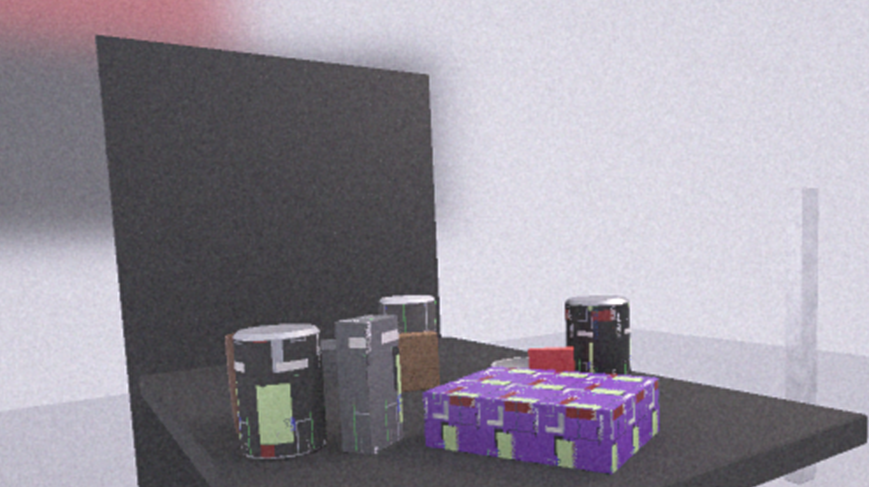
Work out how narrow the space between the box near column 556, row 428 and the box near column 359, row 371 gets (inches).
1.3
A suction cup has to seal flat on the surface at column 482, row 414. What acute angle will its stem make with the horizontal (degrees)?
0
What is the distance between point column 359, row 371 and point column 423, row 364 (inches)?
10.0
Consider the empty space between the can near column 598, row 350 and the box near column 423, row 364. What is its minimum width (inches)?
6.3
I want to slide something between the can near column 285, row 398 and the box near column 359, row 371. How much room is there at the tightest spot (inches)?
0.8
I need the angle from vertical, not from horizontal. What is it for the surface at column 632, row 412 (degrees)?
0
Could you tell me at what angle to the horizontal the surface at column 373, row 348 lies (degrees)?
90
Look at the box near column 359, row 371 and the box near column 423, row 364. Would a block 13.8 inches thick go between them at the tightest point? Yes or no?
no
